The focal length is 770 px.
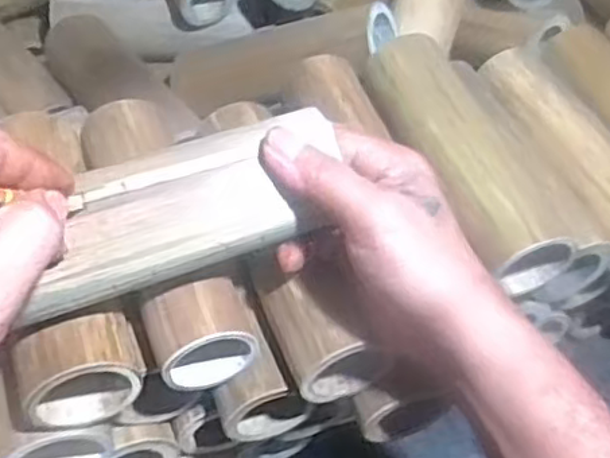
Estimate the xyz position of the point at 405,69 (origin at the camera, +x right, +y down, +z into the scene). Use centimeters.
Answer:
(6.3, -10.0, 48.3)

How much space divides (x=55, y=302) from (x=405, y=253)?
0.152m

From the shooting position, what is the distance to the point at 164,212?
1.126 ft

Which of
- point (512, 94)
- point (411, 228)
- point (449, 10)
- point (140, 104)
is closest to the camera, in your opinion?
point (411, 228)

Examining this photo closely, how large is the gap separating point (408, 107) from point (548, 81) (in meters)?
0.127

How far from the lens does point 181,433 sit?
1.466 feet

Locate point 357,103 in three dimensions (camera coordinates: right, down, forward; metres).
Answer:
(0.032, -0.076, 0.469)

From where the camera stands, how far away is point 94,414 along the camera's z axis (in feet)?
1.269

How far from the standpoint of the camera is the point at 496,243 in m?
0.415

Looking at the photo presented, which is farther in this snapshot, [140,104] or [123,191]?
[140,104]

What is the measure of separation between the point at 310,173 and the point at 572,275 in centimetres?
21.6

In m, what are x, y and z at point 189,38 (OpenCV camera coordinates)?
(-0.098, -0.161, 0.661)

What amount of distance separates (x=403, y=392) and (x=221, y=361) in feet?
0.310

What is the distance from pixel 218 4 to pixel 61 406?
1.271ft

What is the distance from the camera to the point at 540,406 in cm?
32.2

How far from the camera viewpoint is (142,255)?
346mm

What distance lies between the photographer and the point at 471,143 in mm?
440

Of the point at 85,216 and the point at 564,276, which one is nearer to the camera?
the point at 85,216

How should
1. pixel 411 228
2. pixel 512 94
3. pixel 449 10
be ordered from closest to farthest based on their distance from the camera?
pixel 411 228, pixel 512 94, pixel 449 10

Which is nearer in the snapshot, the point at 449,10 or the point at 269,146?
the point at 269,146

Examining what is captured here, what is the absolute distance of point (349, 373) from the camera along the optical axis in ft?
1.338

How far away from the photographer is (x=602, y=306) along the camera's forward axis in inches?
23.50

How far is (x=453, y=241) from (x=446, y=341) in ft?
0.142
